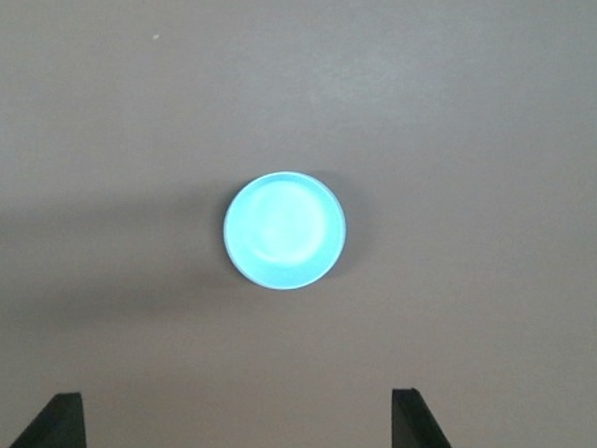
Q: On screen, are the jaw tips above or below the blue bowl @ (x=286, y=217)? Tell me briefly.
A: In the photo, the jaw tips are below the blue bowl @ (x=286, y=217).
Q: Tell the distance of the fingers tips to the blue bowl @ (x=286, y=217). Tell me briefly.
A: About 15.6 inches straight-line.
